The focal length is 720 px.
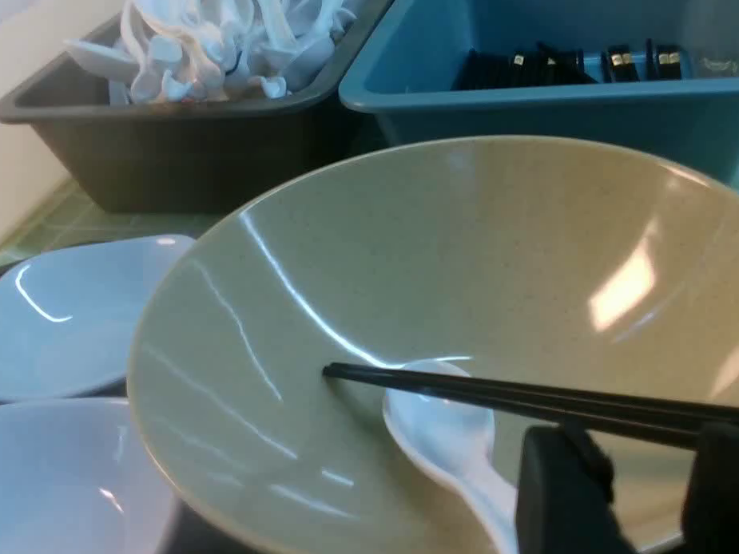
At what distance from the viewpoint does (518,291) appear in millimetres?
311

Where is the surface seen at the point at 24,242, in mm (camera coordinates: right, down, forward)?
(-242, -24, 509)

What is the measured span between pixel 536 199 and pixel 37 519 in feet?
0.81

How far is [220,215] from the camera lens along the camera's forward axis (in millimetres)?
495

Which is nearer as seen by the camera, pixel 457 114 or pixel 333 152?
pixel 457 114

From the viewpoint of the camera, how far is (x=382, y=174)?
0.32 metres

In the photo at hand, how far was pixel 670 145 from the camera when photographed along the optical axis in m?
0.36

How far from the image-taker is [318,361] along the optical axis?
29.7cm

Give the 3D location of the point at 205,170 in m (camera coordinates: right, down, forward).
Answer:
(-0.105, -0.068, 0.463)

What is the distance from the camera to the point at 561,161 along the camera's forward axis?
294 mm

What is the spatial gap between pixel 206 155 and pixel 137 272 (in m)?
0.09

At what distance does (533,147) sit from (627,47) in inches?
13.60

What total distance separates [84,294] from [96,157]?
4.24 inches

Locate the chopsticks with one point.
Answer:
(514, 399)

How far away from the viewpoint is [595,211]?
289mm

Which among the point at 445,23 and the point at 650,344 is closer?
the point at 650,344

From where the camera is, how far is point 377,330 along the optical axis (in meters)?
0.32

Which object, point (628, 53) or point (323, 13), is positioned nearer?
point (323, 13)
